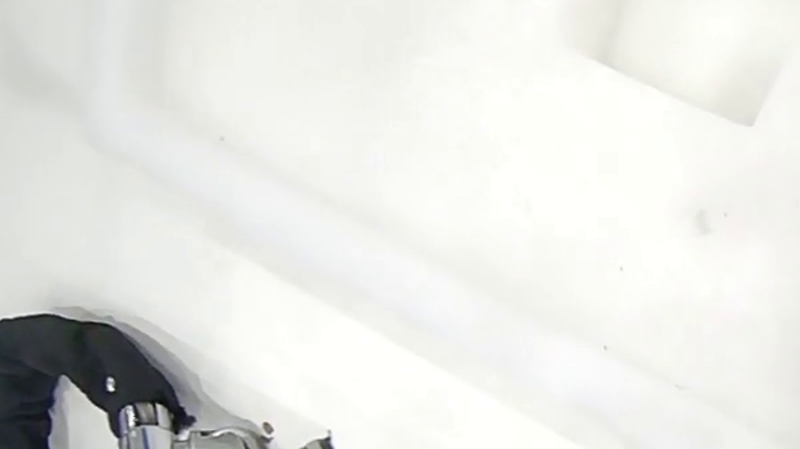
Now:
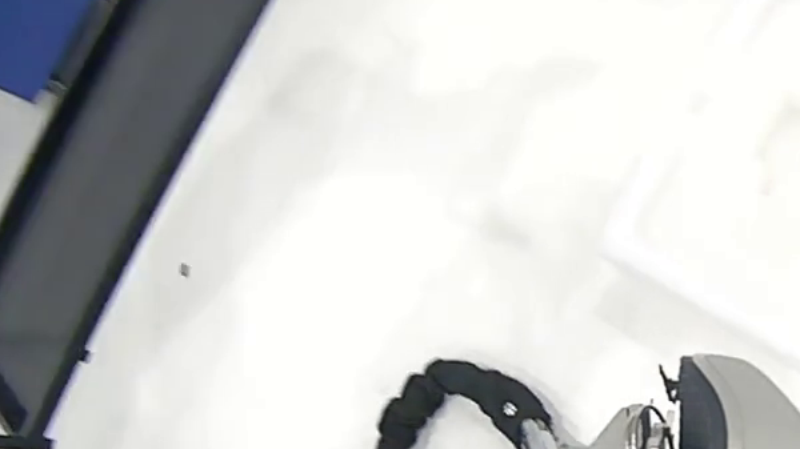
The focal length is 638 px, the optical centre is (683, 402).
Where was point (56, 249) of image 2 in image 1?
out of view
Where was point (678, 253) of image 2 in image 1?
[204, 108]
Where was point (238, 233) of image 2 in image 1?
out of view
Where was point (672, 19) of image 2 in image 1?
out of view
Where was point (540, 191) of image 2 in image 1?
out of view
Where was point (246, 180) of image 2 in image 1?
out of view
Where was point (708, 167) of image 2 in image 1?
out of view
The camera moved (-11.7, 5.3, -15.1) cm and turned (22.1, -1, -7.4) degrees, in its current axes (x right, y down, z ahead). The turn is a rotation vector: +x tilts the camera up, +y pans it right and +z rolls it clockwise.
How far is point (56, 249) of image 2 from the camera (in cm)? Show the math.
In image 1: out of view, so can't triangulate
Depth by eye ~ 86.2 cm
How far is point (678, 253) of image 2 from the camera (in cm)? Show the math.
In image 1: (204, 108)
Lens distortion: too large to triangulate
Depth by eye ~ 34.3 cm
